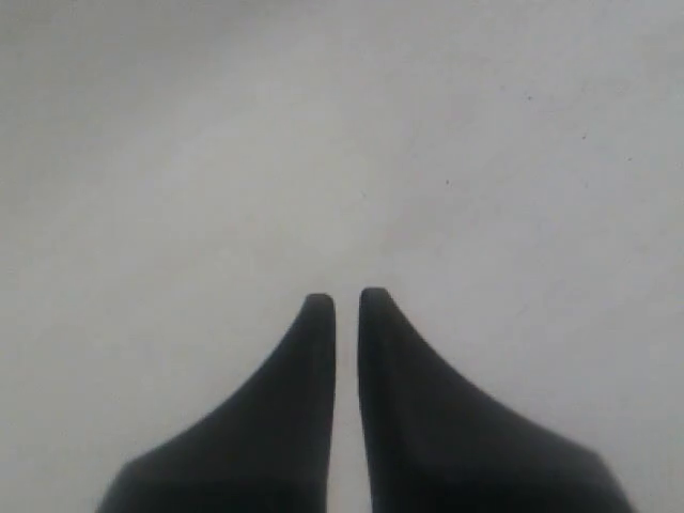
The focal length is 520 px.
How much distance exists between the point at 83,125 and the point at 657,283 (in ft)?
1.30

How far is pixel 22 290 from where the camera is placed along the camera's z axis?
1.332 feet

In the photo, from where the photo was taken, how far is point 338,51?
1.133ft

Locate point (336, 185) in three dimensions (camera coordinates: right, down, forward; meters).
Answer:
(-0.003, -0.032, 0.352)

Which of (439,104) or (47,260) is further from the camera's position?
(47,260)

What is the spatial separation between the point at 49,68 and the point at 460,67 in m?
0.29

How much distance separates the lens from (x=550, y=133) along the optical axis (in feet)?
1.06

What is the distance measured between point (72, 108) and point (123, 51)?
2.26 inches

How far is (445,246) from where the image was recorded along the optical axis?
1.117 feet

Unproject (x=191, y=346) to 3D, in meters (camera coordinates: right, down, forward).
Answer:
(-0.107, 0.082, 0.382)

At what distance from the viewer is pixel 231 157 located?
1.199 ft

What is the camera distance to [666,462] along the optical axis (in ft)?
1.06

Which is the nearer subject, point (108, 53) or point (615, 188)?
point (615, 188)

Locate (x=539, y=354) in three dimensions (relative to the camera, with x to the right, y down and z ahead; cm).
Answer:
(12.5, 7.7, 33.4)

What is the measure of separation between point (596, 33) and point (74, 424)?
451 mm

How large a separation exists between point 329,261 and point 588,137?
0.585ft

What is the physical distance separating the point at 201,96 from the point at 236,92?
2.6 cm

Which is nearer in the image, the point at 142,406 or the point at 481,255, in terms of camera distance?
the point at 481,255

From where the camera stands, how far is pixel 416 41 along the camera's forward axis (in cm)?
33.5

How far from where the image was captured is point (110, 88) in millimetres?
380

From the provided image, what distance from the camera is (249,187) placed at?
364mm
